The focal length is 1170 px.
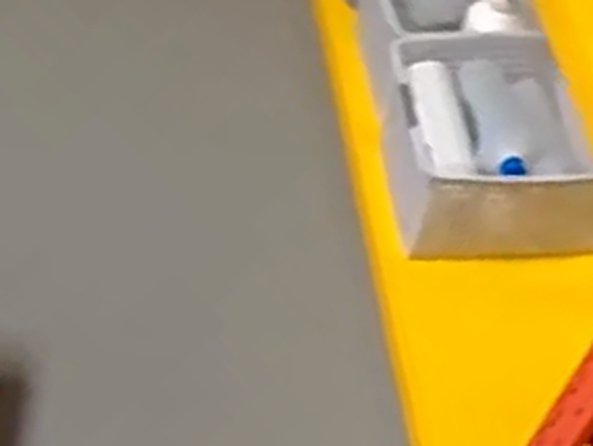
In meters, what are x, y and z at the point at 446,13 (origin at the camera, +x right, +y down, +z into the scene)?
(0.233, -0.326, 1.872)

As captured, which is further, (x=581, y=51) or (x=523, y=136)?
(x=523, y=136)

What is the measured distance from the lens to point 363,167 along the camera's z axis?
198.5 centimetres

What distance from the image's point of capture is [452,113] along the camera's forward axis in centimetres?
168.0

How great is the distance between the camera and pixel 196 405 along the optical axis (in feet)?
5.36

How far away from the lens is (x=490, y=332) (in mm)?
1840

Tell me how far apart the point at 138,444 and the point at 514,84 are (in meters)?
0.78

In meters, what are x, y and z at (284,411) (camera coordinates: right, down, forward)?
(-0.017, 0.259, 1.612)

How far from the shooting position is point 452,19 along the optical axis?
187.2 cm

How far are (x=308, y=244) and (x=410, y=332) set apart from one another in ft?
2.36

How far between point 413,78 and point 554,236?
0.987ft

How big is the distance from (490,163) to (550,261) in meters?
0.22

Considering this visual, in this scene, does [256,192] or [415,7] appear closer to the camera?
[415,7]

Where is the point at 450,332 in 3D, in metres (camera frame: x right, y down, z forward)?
(0.240, 0.171, 1.854)

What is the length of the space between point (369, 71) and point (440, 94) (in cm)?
25.4

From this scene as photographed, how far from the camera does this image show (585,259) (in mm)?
1732

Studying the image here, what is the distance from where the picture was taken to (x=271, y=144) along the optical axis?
2608 mm

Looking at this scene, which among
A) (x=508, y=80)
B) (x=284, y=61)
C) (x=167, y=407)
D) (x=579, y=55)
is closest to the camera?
(x=579, y=55)

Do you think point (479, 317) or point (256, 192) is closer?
point (479, 317)

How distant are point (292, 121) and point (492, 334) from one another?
90.0cm

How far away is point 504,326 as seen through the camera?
1826 millimetres

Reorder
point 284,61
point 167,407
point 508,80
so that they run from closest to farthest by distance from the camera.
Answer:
1. point 167,407
2. point 508,80
3. point 284,61

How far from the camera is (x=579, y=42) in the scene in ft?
3.52
